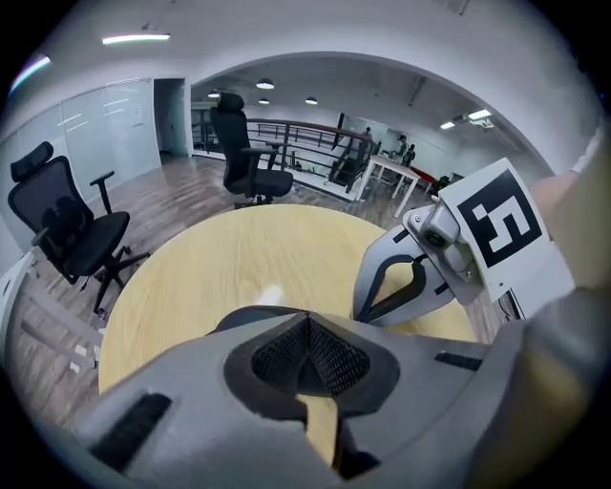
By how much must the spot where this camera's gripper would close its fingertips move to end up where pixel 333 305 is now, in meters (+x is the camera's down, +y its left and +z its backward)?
(0.029, -0.030, -0.066)

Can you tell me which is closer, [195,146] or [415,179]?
[415,179]

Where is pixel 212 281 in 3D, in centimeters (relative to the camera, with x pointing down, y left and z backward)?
(5.2, 12.1, -16.8)

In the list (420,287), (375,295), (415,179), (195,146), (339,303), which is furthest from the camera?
(195,146)

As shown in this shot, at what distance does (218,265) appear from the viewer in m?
0.186

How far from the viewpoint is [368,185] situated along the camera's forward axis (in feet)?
10.193

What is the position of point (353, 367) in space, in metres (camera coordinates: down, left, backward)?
(0.061, -0.024, -0.055)

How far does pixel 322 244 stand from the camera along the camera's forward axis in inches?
10.20

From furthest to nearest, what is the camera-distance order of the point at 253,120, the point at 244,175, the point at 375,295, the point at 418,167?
the point at 418,167
the point at 253,120
the point at 244,175
the point at 375,295

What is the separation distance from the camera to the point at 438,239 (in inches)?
3.72

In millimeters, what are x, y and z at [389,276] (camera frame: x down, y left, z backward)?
(60, -149, -225)

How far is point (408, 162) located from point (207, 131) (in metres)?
5.926

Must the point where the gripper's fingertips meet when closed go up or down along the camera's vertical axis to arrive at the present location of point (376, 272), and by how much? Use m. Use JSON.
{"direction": "up", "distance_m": 0.022}

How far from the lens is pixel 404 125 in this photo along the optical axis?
3.177 metres

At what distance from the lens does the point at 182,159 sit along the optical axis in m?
2.862

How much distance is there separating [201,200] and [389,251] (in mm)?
2032

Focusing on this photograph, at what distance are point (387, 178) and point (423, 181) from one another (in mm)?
1593

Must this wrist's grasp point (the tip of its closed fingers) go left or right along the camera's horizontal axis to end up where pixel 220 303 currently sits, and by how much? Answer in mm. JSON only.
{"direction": "left", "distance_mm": 108}

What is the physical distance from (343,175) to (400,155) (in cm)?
280.5

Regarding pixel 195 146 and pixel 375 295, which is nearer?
pixel 375 295

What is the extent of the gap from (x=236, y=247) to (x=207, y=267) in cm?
5.4

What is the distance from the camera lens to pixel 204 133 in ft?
10.083

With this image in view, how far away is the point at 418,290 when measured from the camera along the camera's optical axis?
0.115 metres

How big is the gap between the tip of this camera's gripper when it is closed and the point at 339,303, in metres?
0.084

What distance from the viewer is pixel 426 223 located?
0.325ft

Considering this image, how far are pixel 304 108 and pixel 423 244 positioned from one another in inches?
202.31
